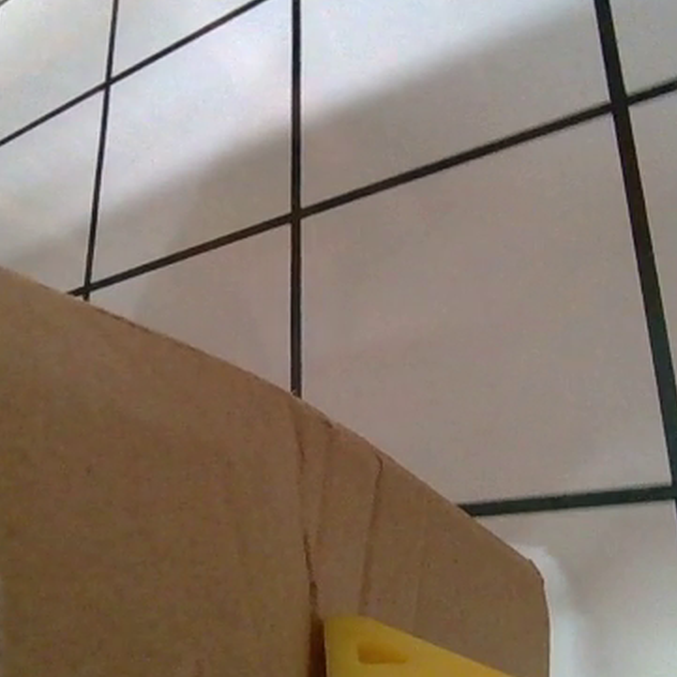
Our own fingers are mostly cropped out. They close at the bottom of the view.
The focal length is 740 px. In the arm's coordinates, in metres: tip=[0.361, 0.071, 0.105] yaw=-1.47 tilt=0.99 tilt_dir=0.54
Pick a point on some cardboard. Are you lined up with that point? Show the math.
Cardboard: pixel (87, 527)
Where the gripper would land if it went straight down: (536, 668)
Gap right in the image: about 0.010 m (as if seen from straight overhead; perspective puts the point's pixel left of the landing spot)
Gap up in the image: about 0.007 m
Image right, in the arm's axes = (cos(yaw), sin(yaw)) = (cos(-1.47), sin(-1.47)) = (0.101, -0.995)
Image up, in the arm's axes = (-sin(yaw), cos(yaw)) = (0.995, 0.101)
Move = gap right * image right + gap up * image up = 0.010 * (0.101, -0.995) + 0.007 * (0.995, 0.101) = (0.008, -0.009) m
Target = tip + move = (0.361, 0.071) + (0.008, -0.009) = (0.369, 0.062) m
Distance to move = sqrt(0.008^2 + (-0.009)^2) = 0.012 m
Lined up (within 0.02 m)? 0.012 < 0.02, so yes
